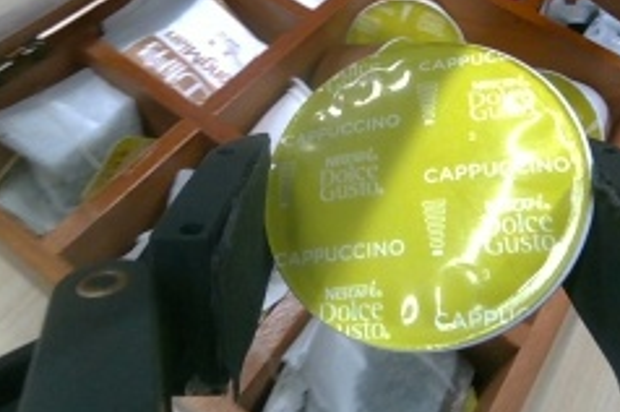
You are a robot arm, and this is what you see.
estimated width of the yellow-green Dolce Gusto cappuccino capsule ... 47 millimeters
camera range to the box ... 199 millimeters
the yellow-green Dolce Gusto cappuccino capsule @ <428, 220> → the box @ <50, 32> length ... 176 millimeters
